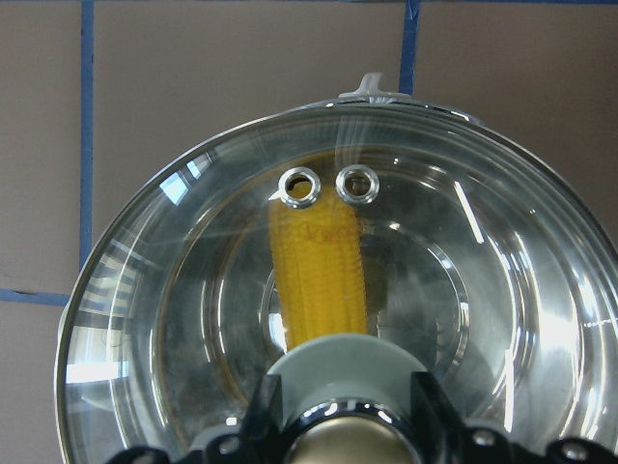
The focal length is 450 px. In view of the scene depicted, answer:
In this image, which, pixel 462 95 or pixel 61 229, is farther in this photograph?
pixel 61 229

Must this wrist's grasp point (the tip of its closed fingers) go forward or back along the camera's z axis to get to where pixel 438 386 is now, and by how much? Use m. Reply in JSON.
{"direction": "back", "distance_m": 0.018}

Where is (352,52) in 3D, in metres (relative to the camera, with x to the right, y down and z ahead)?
(0.027, -0.126, 0.319)

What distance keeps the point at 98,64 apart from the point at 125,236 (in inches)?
8.27

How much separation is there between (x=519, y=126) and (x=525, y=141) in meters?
0.012

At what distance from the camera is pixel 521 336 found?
0.248 metres

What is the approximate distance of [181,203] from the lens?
0.674 ft

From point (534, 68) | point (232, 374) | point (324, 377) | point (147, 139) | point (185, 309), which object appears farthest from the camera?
point (147, 139)

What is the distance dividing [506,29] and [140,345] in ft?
0.997

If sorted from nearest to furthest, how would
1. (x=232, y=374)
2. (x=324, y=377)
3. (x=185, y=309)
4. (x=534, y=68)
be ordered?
(x=324, y=377) → (x=185, y=309) → (x=232, y=374) → (x=534, y=68)

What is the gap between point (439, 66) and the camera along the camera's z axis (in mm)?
313

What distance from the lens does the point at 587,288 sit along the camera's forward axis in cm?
20.2

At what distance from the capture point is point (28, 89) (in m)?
0.349

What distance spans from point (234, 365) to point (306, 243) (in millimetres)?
94

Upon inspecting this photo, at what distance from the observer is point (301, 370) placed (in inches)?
6.06

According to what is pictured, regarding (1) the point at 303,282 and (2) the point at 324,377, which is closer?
(2) the point at 324,377

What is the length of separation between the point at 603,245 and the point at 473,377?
4.74 inches

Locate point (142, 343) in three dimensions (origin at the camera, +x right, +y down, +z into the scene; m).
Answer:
(-0.084, 0.056, 0.217)

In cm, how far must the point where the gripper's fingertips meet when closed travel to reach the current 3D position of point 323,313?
8.0

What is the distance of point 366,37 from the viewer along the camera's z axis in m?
0.317

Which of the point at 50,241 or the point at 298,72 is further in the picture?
the point at 50,241

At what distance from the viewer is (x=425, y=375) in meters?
0.149

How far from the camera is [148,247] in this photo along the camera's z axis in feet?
0.676

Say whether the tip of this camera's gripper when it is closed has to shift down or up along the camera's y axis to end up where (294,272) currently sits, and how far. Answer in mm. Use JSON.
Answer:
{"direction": "up", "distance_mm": 37}

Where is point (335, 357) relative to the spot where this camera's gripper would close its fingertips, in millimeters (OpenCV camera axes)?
(-4, -15, -2)

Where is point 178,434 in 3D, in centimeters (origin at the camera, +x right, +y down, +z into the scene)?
(-6.9, 10.4, 22.5)

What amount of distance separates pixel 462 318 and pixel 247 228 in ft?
0.484
